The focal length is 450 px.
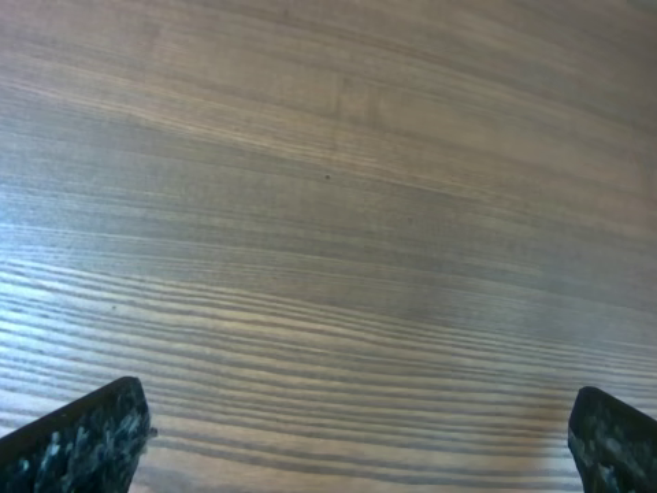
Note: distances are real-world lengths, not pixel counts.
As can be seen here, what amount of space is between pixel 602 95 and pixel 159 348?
21.89 inches

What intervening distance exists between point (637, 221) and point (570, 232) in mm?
100

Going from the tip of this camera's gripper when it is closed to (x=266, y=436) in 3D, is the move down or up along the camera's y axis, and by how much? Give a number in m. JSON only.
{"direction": "down", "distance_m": 0.093}

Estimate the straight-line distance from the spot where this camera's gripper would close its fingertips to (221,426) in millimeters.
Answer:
231

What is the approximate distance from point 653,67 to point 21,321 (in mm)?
745

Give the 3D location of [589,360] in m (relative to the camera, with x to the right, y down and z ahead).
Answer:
(0.236, 0.104, 0.381)

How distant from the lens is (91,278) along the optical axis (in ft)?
1.01

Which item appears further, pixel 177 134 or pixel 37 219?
pixel 177 134

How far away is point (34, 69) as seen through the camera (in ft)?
1.14

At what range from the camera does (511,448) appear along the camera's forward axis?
0.34 meters

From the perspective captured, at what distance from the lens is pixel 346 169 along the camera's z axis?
38.6 cm

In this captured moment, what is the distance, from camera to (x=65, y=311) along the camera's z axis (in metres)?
0.30

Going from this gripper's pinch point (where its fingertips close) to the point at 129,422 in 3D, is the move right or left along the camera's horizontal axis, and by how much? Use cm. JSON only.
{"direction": "left", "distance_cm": 4.7}

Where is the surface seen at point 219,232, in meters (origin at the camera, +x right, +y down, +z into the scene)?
(-0.080, -0.011, 0.340)

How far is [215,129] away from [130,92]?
69 mm

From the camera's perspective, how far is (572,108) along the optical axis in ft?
1.61

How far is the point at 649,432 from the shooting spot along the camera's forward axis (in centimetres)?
6.7

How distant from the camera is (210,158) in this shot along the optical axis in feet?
1.17

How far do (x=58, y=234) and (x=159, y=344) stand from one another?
0.330ft

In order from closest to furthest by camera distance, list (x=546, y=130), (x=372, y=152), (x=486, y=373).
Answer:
1. (x=486, y=373)
2. (x=372, y=152)
3. (x=546, y=130)

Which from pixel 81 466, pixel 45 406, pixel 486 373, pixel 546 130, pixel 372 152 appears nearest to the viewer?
pixel 81 466

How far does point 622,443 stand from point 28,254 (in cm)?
33.8

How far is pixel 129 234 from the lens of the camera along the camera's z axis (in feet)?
1.06

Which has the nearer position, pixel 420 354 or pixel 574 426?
pixel 574 426

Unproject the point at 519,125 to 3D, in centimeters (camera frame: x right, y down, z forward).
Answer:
(20.4, -13.0, 45.9)

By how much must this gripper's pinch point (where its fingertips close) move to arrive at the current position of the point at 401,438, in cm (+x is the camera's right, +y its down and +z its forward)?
(4.7, 10.7, 22.5)
